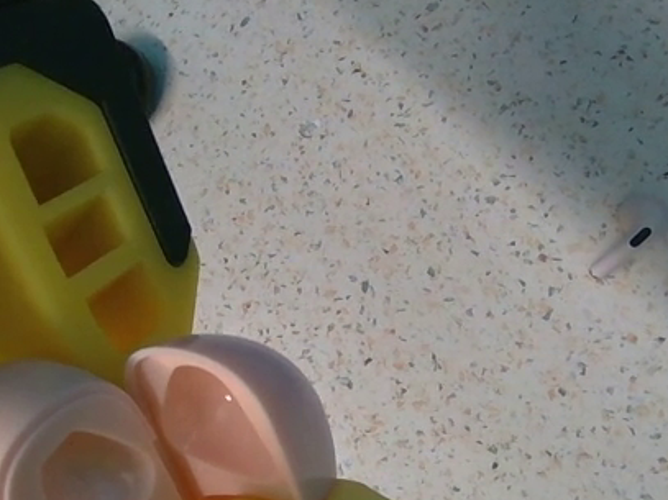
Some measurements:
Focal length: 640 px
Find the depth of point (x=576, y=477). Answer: 0.220 meters
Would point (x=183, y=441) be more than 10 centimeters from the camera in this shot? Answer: nope
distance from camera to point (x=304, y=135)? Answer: 0.277 meters
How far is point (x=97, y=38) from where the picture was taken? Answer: 0.085 meters
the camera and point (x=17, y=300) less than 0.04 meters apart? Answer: nope
